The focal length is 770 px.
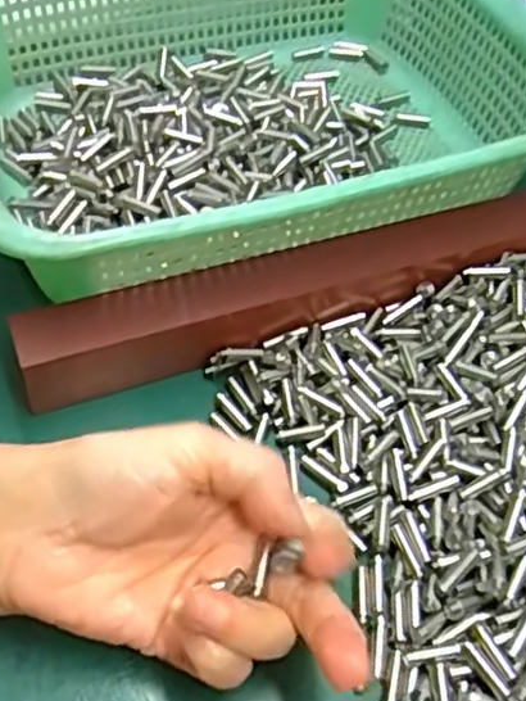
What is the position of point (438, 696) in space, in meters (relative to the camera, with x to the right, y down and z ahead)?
(0.059, 0.116, 0.266)

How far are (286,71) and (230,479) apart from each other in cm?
31.6

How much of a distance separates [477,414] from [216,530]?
0.431 feet

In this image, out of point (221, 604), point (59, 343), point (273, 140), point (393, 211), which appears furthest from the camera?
point (273, 140)

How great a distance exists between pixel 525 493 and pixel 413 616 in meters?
0.063

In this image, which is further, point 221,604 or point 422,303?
point 422,303

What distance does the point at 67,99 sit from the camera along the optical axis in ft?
1.410

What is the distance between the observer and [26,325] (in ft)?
0.995

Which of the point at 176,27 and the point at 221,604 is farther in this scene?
the point at 176,27

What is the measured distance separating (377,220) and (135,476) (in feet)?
0.575

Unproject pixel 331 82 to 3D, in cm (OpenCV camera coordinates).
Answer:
(4.2, -16.2, 46.3)

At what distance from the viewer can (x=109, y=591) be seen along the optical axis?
0.249 m

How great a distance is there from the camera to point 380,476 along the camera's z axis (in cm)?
31.8

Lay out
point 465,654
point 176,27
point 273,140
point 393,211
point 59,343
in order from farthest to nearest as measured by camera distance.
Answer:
point 176,27, point 273,140, point 393,211, point 59,343, point 465,654

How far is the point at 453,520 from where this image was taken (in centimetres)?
30.0

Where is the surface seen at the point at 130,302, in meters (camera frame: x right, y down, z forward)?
(-0.054, -0.020, 0.316)

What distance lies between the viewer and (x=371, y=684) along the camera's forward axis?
275 mm

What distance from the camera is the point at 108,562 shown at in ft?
0.820

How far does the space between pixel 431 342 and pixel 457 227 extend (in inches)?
2.26

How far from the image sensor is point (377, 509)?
306 millimetres

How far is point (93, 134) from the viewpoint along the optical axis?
1.303 ft

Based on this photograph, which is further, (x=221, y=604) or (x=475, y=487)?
(x=475, y=487)
